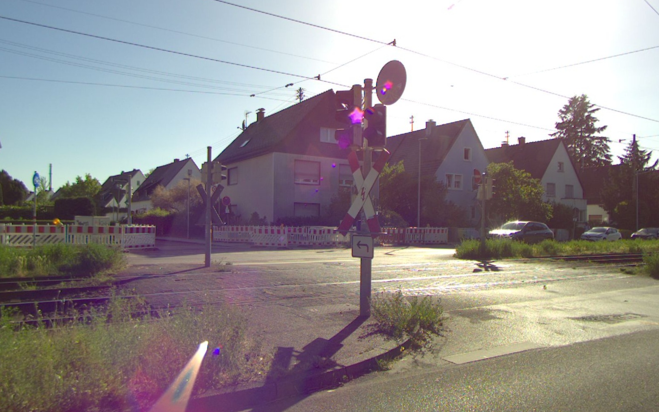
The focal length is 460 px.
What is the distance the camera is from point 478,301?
26.1 feet

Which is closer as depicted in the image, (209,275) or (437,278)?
(209,275)

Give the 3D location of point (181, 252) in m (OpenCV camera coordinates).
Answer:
(-5.29, 1.61, 15.93)

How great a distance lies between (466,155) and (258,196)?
21985 mm

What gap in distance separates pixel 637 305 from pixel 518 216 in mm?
34581

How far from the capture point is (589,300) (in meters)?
8.80

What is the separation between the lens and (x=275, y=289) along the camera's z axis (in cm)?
834

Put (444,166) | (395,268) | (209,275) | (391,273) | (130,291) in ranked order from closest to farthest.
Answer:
(130,291)
(209,275)
(391,273)
(395,268)
(444,166)

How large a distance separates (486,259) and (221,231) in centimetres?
1831

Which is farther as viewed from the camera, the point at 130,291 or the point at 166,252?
the point at 166,252

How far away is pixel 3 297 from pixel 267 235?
1951 cm

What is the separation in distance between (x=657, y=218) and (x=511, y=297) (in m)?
57.0

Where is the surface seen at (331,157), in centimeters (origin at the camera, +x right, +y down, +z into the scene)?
(10, -367, 3644)

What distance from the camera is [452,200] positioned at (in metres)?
44.6

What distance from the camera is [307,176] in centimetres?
4142

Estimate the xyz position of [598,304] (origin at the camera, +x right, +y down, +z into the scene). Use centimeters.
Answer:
(463, 163, 823)

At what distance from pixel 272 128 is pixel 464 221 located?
758 inches

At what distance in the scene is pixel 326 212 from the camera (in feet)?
113

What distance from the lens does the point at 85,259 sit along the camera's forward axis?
36.5ft

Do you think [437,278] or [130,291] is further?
[437,278]

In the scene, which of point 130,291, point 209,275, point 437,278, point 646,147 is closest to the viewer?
point 130,291

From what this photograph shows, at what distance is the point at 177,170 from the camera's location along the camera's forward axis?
2313 inches

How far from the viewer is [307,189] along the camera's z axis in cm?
3507
